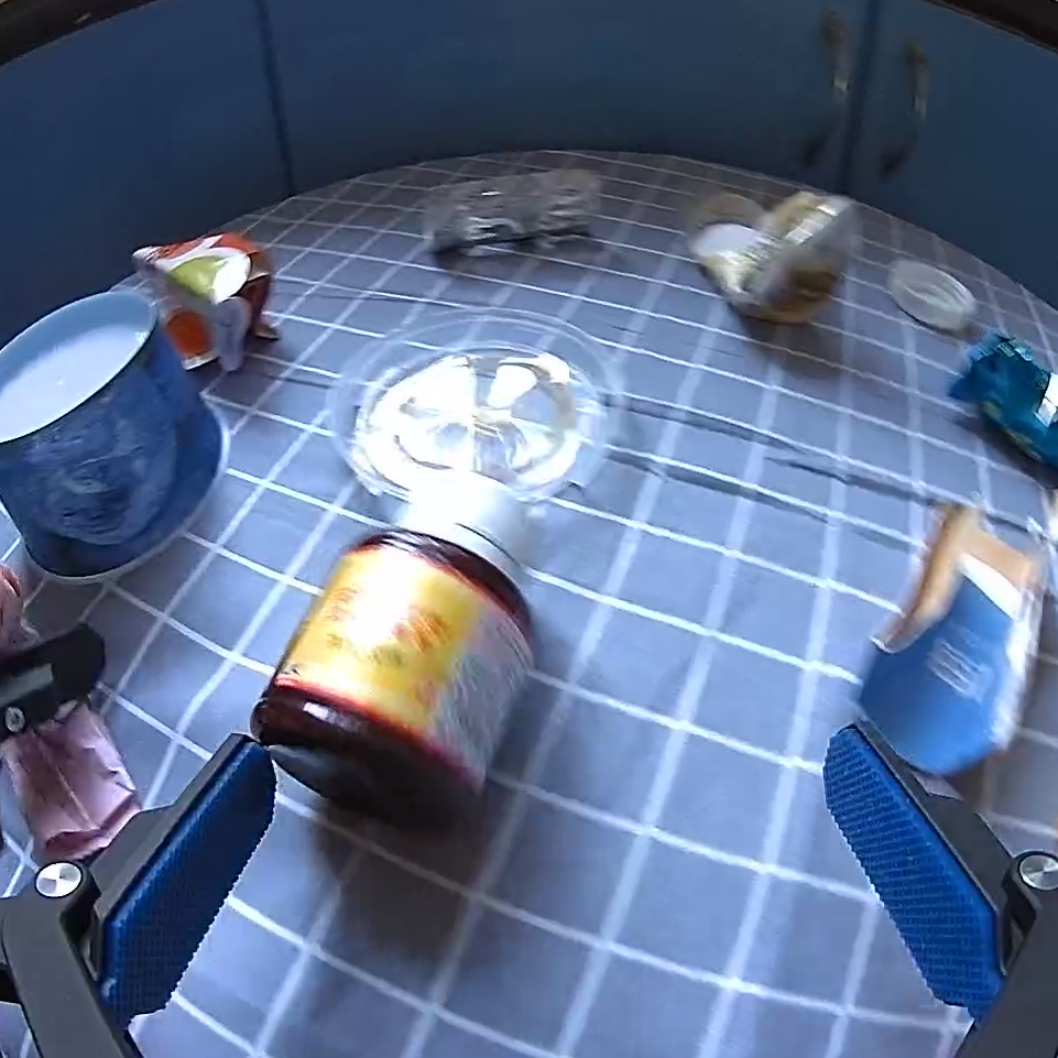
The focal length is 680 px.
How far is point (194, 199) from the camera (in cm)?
35.2
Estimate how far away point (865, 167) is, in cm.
38.8
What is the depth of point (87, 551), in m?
0.162
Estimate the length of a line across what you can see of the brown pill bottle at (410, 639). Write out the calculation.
Actual size ≈ 4.1 cm
Edge pixels: (316, 602), (520, 684)
Apparent size = sqrt((520 - 316)^2 + (684 - 602)^2) = 220 px
